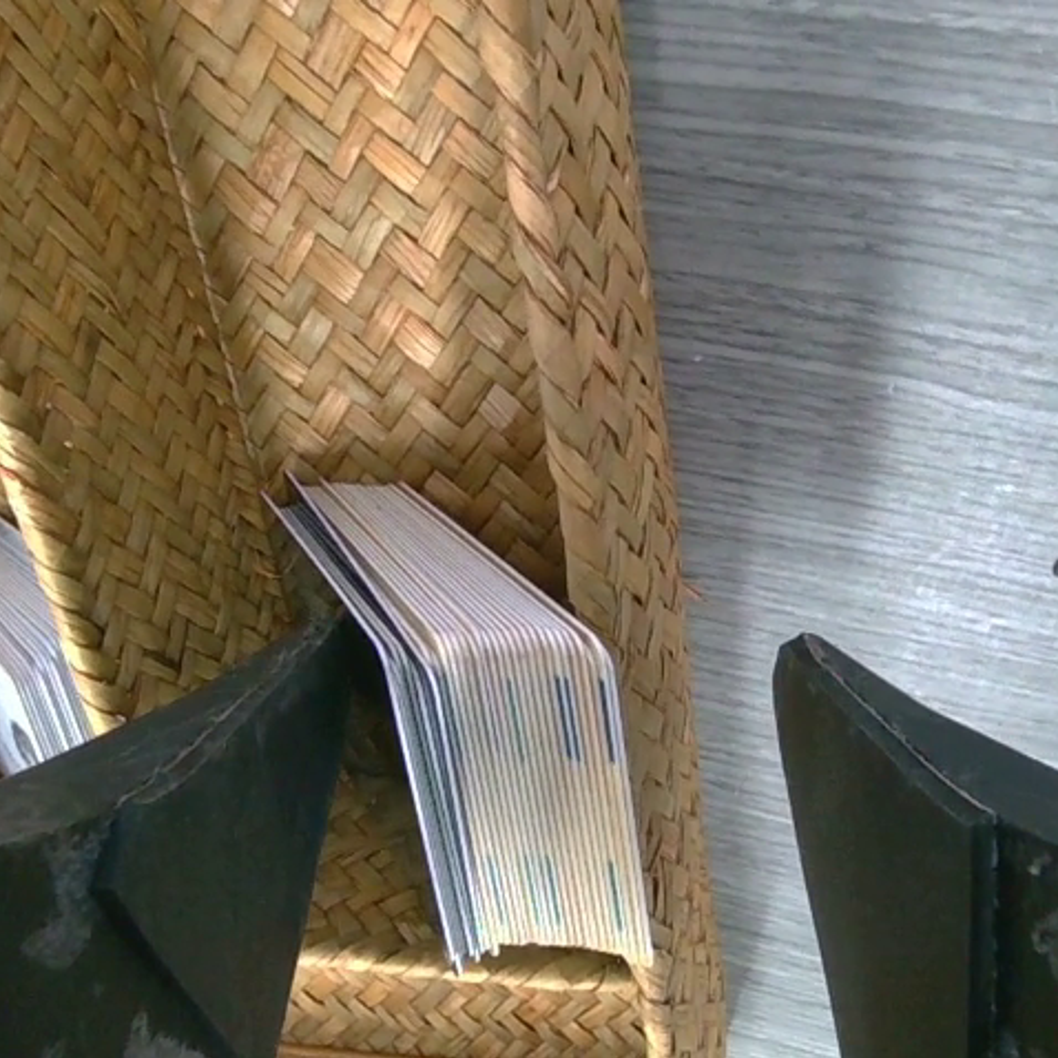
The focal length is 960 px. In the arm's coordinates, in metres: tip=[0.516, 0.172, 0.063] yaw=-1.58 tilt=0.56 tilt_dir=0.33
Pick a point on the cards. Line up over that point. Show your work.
Cards: at (512, 755)
Spot straight below the gripper: (561, 642)
Gap right in the image: about -0.003 m
Gap up in the image: about -0.008 m
Image right, in the arm's axes = (cos(yaw), sin(yaw)) = (cos(-1.58), sin(-1.58)) = (-0.009, -1.000)
Image up, in the arm's axes = (-sin(yaw), cos(yaw)) = (1.000, -0.009)
Move = gap right * image right + gap up * image up = -0.003 * (-0.009, -1.000) + (-0.008) * (1.000, -0.009) = (-0.008, 0.003) m
Goal = tip + move = (0.516, 0.172) + (-0.008, 0.003) = (0.508, 0.175) m
Distance to move = sqrt((-0.008)^2 + 0.003^2) = 0.009 m
Lined up already (within 0.02 m)? 0.009 < 0.02, so yes
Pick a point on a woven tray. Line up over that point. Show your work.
Woven tray: at (370, 222)
Spot straight below the gripper: (561, 642)
Gap right in the image: about -0.043 m
Gap up in the image: about 0.061 m
Image right, in the arm's axes = (cos(yaw), sin(yaw)) = (cos(-1.58), sin(-1.58)) = (-0.009, -1.000)
Image up, in the arm's axes = (-sin(yaw), cos(yaw)) = (1.000, -0.009)
Move = gap right * image right + gap up * image up = -0.043 * (-0.009, -1.000) + 0.061 * (1.000, -0.009) = (0.061, 0.042) m
Goal = tip + move = (0.516, 0.172) + (0.061, 0.042) = (0.577, 0.214) m
Distance to move = sqrt(0.061^2 + 0.042^2) = 0.074 m
Lined up already (within 0.02 m)? 0.074 >= 0.02, so no
